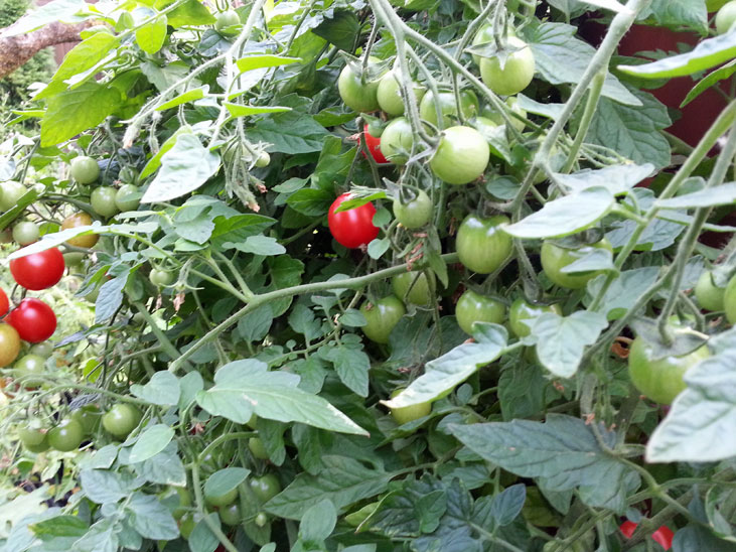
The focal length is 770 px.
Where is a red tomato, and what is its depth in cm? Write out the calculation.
Pixel: (351, 224)
Edges: (330, 205), (372, 240)
Size in the image = √((372 - 330)² + (240 - 205)²) = 55 px
Actual size ≈ 3.2 cm
Distance from the camera = focal length × actual size / size in the image = 770 × 3.2 / 55 = 44.8 cm
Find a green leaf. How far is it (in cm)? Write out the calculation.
Pixel: (555, 456)
Edges: (450, 426), (637, 485)
Size in the image = √((637 - 450)² + (485 - 426)²) = 196 px
Actual size ≈ 8.2 cm
Distance from the camera = focal length × actual size / size in the image = 770 × 8.2 / 196 = 32.2 cm
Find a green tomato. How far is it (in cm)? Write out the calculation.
Pixel: (660, 371)
Edges: (628, 370), (709, 356)
Size in the image = √((709 - 628)² + (370 - 356)²) = 82 px
Actual size ≈ 2.8 cm
Distance from the camera = focal length × actual size / size in the image = 770 × 2.8 / 82 = 26.3 cm
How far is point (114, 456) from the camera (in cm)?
40.2
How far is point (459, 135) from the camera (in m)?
0.319
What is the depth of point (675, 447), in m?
0.203
